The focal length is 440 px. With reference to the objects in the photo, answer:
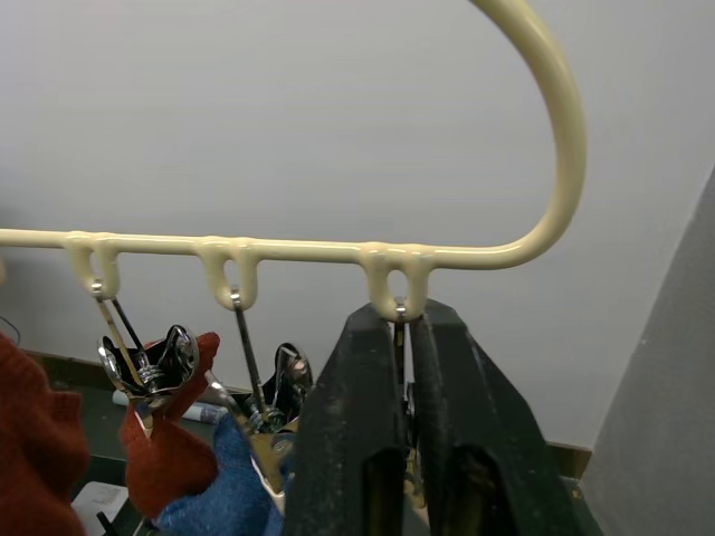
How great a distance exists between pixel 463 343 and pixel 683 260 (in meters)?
0.839

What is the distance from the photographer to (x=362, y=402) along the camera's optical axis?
6.5cm

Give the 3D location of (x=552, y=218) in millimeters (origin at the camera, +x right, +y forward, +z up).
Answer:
(38, 85, 9)

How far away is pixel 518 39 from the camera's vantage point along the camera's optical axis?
0.071 m

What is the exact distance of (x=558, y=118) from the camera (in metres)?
0.075

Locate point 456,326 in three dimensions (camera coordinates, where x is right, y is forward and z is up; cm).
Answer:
(1.8, 8.2, -1.2)

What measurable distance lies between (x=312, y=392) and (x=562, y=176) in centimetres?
6.0

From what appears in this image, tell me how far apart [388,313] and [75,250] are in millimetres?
85

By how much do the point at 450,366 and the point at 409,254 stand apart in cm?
2.7

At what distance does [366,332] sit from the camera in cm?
8.2

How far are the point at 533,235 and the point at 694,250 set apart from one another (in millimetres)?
803

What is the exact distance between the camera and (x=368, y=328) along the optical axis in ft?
0.271

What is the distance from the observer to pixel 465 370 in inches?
2.78

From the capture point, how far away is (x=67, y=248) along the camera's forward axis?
0.116 m

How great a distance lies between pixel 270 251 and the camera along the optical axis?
106 mm

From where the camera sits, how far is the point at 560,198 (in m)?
0.082

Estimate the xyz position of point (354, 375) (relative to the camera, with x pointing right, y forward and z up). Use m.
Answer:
(-0.001, 0.070, -0.018)
